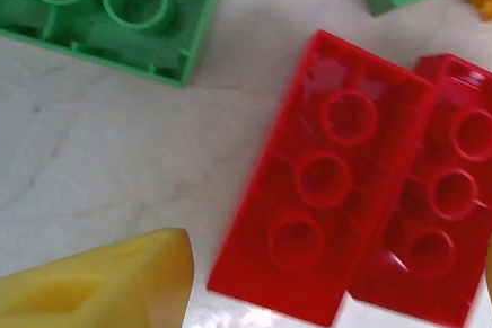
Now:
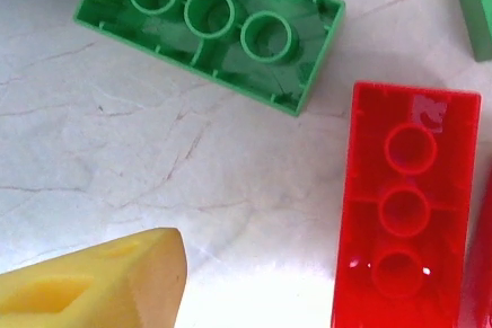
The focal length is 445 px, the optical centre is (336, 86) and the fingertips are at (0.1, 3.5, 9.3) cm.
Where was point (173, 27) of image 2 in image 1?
out of view
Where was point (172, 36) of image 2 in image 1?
[12, 9]
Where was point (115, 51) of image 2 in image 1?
out of view
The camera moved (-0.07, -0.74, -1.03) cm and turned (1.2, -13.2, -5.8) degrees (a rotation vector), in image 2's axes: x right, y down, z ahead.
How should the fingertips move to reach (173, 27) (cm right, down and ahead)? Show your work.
In image 1: out of view, so can't triangulate
Estimated depth ≈ 12.7 cm
Right of the camera = (x - centre x) × depth / focal length = (173 - 336) × 12.7 / 445 = -4.7 cm
Down from the camera = (y - centre y) × depth / focal length = (27 - 86) × 12.7 / 445 = -1.7 cm
From the fingertips = (right, down, depth) - fingertips = (-4.7, -1.7, 12.7) - (0.1, 3.5, 9.3) = (-4.8, -5.2, 3.4) cm
Between the fingers? no
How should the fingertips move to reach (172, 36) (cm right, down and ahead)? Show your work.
In image 1: (12, 9)
Lens distortion: small
With the camera's turn undone = (12, 9) rotated by (-1.2, 13.2, 5.8) degrees = (157, 4)
Shift in y = 4 - 36 = -32 px
Pixels from centre = 4 - 86 = -82 px
Depth = (focal length × move down - pixels from centre × move ahead) / shift = (445 × (-0.74) - (-82) × (-1.03)) / (-32) = (-329.3 - 84.46) / (-32) = -413.76 / (-32) = 12.9 cm
Right of the camera = (x - centre x) × depth / focal length = (172 - 336) × 12.9 / 445 = -4.8 cm
Down from the camera = (y - centre y) × depth / focal length = (36 - 86) × 12.9 / 445 = -1.4 cm
From the fingertips = (right, down, depth) - fingertips = (-4.8, -1.4, 12.9) - (0.1, 3.5, 9.3) = (-4.9, -4.9, 3.6) cm
Between the fingers? no
